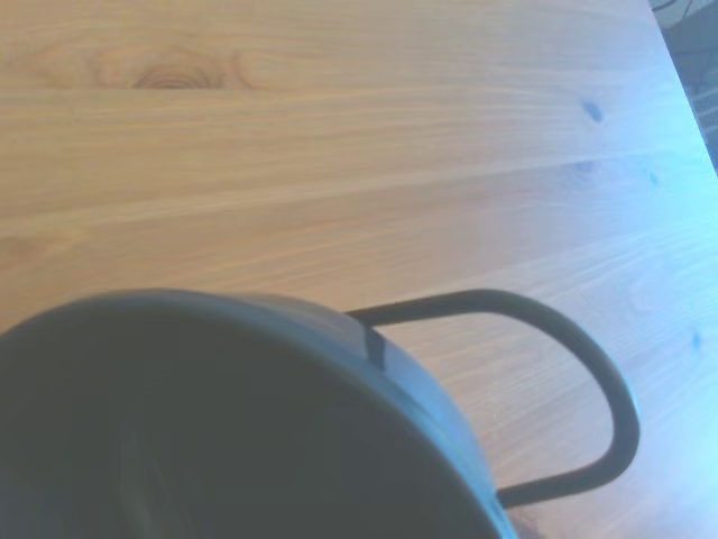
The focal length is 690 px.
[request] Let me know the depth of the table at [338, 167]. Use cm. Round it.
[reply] 28 cm
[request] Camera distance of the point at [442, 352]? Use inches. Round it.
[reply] 11 in
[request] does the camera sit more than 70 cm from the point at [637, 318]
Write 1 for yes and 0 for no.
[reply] 0
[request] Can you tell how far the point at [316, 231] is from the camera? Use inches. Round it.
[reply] 10 in
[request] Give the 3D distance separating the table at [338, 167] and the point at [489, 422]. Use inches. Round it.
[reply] 5 in
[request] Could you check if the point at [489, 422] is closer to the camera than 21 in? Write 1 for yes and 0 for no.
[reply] 1
